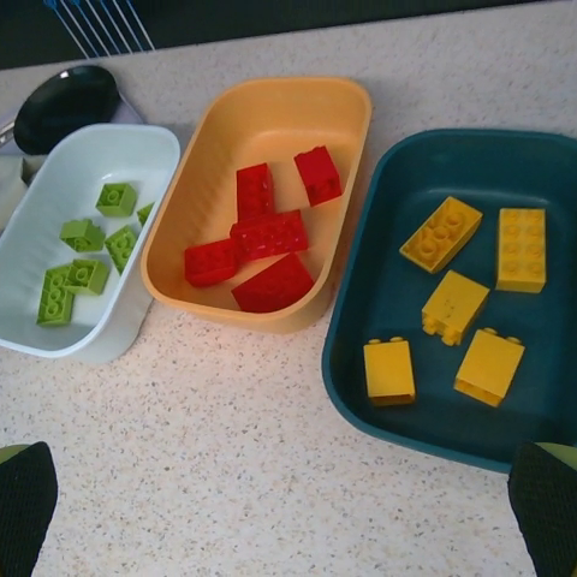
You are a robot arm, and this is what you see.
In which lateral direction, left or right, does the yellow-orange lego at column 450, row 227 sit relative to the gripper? Right
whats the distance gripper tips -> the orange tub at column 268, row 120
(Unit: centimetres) Approx. 45 centimetres
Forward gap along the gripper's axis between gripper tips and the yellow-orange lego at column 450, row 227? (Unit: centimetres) Approx. 29 centimetres
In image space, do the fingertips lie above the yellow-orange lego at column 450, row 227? No
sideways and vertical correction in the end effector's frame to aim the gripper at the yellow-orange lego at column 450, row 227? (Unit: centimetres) Right: 14 centimetres, then down: 5 centimetres
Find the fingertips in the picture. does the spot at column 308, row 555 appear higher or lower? Lower
